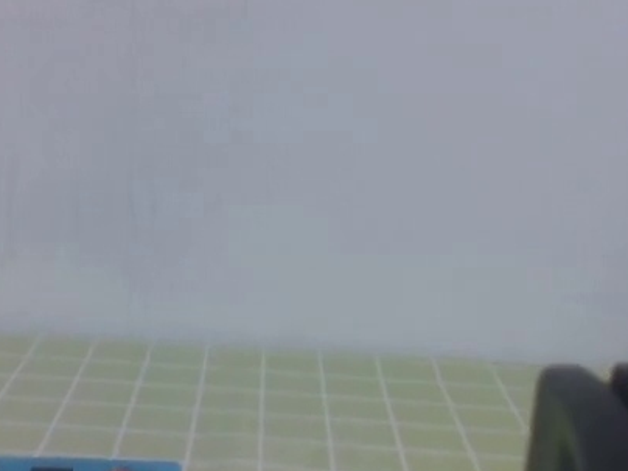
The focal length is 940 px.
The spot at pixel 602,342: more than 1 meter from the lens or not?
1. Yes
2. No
2. No

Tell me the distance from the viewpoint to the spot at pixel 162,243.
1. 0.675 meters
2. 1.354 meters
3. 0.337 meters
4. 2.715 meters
1. 0.675 meters

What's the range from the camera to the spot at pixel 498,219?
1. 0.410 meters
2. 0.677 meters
2. 0.677 meters

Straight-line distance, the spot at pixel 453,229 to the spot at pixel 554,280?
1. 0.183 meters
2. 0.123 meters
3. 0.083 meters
3. 0.083 meters

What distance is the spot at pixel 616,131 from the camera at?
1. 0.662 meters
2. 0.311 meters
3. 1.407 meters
1. 0.662 meters

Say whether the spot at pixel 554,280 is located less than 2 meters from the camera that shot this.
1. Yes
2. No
1. Yes

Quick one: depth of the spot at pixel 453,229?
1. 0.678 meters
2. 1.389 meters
1. 0.678 meters

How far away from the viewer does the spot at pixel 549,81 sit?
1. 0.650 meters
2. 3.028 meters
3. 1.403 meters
1. 0.650 meters

